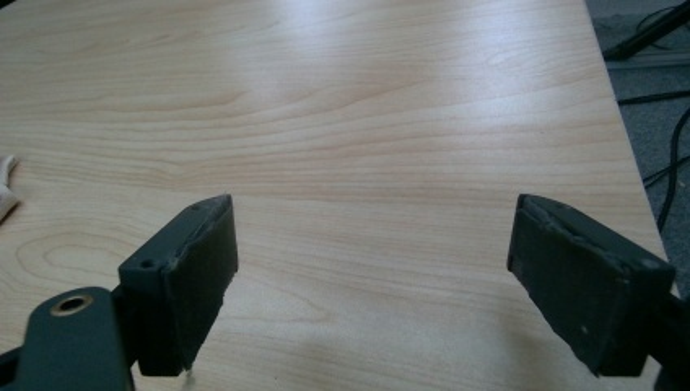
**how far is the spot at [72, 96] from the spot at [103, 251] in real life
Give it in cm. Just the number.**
19.7

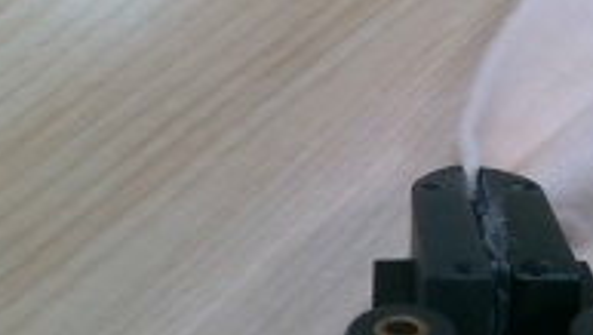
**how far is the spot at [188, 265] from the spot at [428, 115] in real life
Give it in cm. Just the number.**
5.1

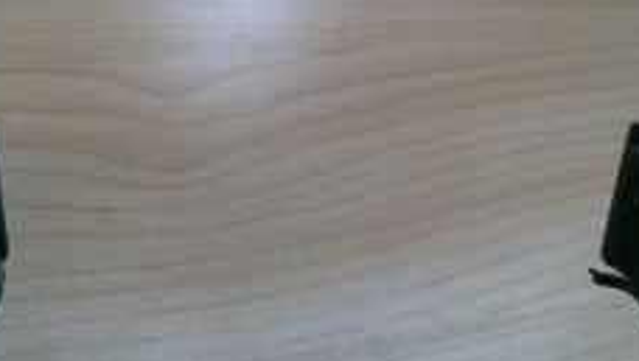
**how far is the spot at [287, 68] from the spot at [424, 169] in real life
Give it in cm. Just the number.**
4.7

